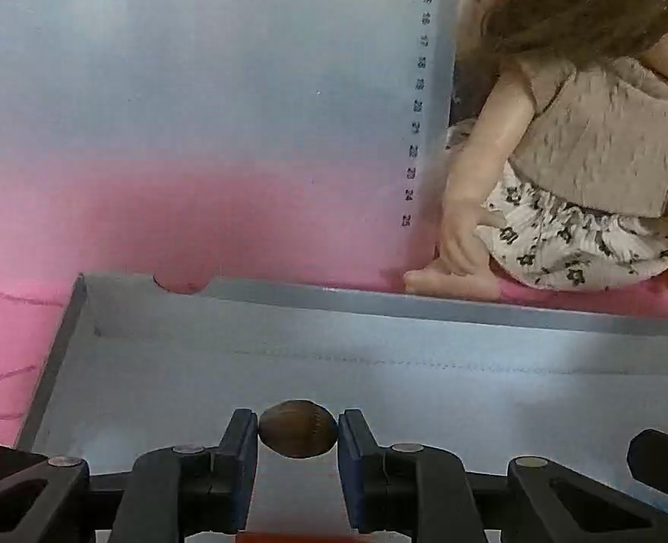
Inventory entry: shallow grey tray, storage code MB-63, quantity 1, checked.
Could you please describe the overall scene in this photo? A black two-jawed gripper holds a small brown, rounded object over a shallow grey box or tray. Behind it are a shiny panel with a column of printed numbers and a doll in a beige top and flower-patterned bottoms. Pink fabric is visible around the edges.
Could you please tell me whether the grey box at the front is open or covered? It is open.
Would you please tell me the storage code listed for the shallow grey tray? MB-63
What's the camera depth reading for the grey tray at column 457, row 375? Roughly is fine. 0.22 m
